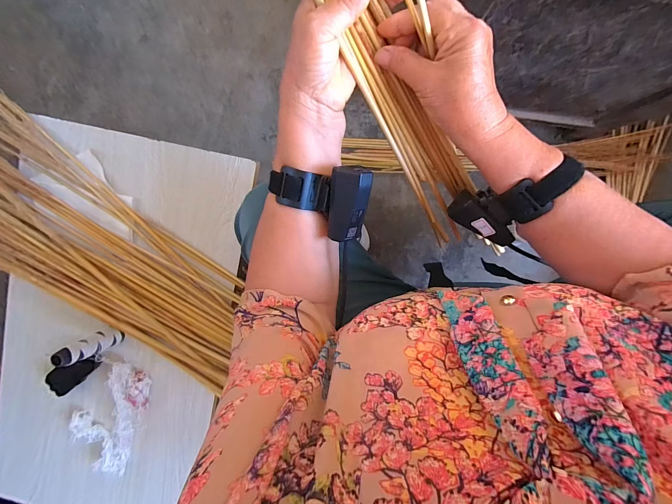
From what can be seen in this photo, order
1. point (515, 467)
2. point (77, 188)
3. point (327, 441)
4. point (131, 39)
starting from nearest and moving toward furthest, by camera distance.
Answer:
1. point (515, 467)
2. point (327, 441)
3. point (77, 188)
4. point (131, 39)

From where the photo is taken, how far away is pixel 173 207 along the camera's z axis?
55.8 cm

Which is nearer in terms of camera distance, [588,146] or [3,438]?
[3,438]

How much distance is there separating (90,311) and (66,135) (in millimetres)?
329

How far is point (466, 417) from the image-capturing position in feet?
0.65

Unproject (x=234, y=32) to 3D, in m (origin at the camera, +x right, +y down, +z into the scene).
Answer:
(-0.278, -0.604, 0.829)

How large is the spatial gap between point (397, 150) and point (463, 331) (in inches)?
7.50

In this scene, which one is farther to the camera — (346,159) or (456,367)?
(346,159)

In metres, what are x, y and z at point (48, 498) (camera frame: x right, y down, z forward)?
(-0.609, 0.523, 0.640)

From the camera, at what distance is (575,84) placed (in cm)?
54.5

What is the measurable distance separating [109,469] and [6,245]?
474 mm

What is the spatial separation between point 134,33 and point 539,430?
121.2 centimetres

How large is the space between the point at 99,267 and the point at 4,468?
1.660 feet

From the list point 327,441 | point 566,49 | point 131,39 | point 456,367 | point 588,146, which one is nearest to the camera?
point 327,441

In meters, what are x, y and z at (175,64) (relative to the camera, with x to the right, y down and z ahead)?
(-0.454, -0.530, 0.853)

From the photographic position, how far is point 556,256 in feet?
0.94

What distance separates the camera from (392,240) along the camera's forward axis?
85.6 cm

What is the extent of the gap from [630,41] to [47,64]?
55.15 inches

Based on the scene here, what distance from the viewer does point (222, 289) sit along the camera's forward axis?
21.99 inches

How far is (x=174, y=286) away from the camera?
0.56 m

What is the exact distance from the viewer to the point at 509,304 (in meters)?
0.25

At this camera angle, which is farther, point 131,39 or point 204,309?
point 131,39

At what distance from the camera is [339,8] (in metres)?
0.24
